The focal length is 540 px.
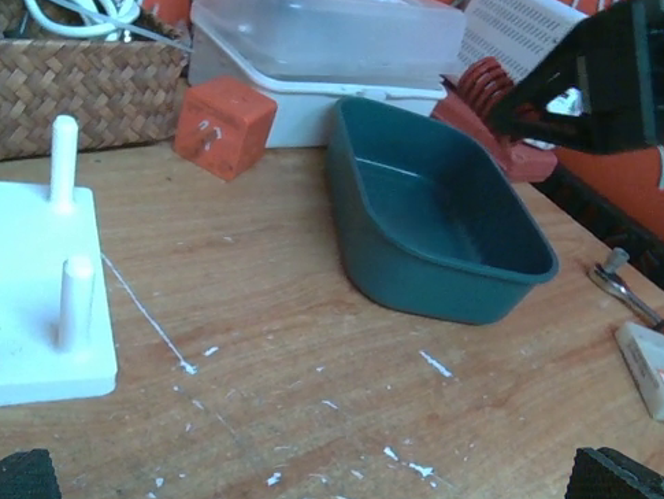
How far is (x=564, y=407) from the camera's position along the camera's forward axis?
0.385 m

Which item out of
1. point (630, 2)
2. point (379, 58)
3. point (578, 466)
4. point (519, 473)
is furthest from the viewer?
point (379, 58)

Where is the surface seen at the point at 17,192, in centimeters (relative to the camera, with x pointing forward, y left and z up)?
(32.9, 19.9, 3.6)

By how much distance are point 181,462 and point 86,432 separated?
1.86 inches

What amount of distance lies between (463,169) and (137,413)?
1.353ft

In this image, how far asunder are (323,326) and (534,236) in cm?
19.8

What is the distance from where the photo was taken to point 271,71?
1.539 feet

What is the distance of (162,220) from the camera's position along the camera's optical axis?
38.6cm

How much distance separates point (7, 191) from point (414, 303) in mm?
281

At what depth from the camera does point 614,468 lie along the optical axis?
80mm

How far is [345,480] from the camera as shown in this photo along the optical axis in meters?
0.274

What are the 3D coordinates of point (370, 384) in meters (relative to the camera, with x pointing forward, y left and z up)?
(0.335, -0.024, -0.085)

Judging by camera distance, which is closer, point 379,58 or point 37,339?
point 37,339

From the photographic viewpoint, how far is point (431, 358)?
1.231 ft

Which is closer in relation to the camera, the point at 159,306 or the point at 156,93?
the point at 159,306

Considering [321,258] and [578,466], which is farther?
[321,258]

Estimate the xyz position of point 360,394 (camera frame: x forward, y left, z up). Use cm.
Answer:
(32.5, -1.8, -8.9)

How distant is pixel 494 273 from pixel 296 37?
0.259 meters

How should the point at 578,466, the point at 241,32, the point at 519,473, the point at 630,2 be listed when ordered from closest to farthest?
1. the point at 578,466
2. the point at 630,2
3. the point at 519,473
4. the point at 241,32

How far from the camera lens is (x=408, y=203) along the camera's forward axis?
53.5 centimetres

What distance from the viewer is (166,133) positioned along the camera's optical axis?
0.438 m

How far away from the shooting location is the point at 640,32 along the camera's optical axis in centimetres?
24.1

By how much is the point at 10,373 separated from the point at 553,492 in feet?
1.017
